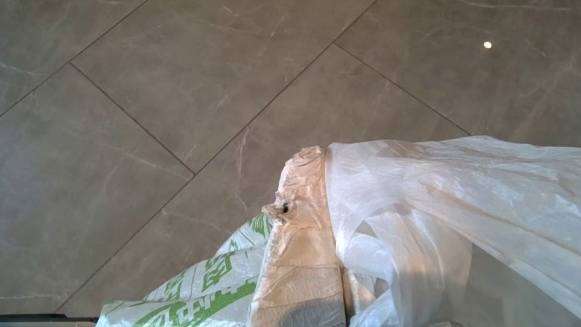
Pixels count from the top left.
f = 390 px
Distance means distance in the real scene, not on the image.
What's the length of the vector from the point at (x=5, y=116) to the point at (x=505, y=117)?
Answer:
About 101.6 centimeters apart.
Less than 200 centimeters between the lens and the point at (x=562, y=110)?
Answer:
yes
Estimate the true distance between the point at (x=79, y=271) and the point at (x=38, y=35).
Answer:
The distance is about 56.6 centimeters.
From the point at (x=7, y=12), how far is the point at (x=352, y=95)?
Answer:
I'd say 82.8 centimeters.
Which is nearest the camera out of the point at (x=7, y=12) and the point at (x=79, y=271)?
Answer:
The point at (x=79, y=271) is in front.
